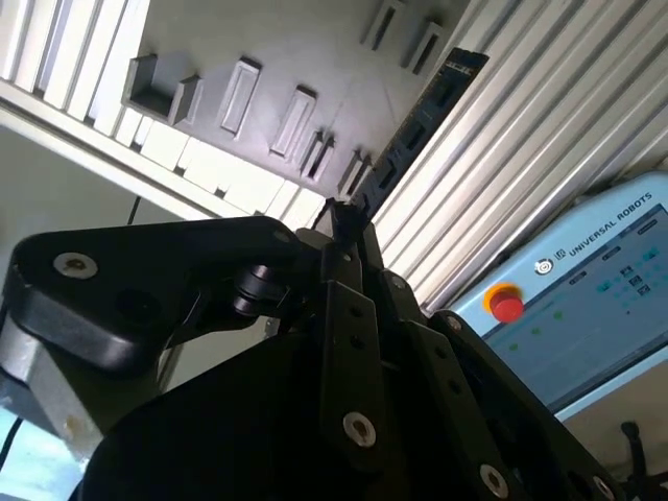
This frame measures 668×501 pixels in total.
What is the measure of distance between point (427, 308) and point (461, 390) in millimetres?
369

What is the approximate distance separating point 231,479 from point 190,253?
48 mm

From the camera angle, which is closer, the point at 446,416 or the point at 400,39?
the point at 446,416

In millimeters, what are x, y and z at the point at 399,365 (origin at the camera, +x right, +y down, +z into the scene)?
(15, 26, 93)

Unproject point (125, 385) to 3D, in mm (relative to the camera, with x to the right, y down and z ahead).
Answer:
(-34, 23, 68)

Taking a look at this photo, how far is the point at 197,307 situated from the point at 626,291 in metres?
0.445

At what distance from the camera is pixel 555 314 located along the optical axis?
0.414m

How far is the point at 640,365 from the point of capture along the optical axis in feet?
1.460

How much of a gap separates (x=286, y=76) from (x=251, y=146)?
6.3 cm

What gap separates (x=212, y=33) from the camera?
30.4 centimetres

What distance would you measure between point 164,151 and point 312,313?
1.010 ft

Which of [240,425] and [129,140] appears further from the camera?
[129,140]

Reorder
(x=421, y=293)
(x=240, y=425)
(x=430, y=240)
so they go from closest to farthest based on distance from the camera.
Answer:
(x=240, y=425) → (x=430, y=240) → (x=421, y=293)

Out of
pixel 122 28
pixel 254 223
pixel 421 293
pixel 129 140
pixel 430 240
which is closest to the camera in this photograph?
pixel 254 223

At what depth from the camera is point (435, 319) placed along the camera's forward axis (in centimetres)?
11.4

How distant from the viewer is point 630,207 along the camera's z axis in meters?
0.354

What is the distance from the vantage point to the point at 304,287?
113mm

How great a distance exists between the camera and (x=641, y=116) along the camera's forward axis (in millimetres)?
347

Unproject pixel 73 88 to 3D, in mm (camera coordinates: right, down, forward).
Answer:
(-208, -129, 327)

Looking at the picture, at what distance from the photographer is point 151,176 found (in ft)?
1.199

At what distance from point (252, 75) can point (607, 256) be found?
0.355m

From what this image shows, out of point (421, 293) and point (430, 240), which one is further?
point (421, 293)

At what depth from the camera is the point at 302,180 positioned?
35.7 centimetres
